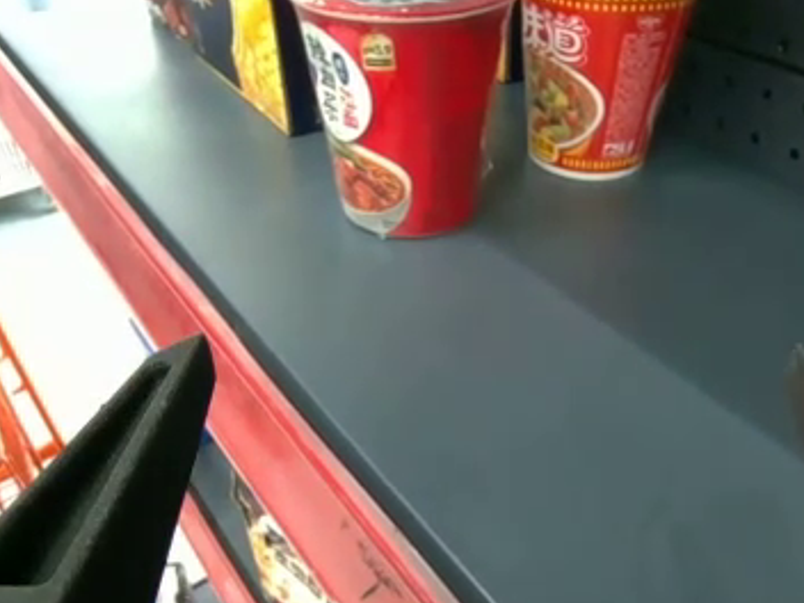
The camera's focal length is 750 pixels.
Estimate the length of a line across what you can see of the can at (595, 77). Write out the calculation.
True size ≈ 7.9 cm
Edge pixels: (526, 77), (670, 77)
Apparent size = 670 − 526 = 144 px
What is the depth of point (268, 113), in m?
0.48
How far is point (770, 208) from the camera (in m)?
0.41
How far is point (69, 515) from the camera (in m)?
0.09
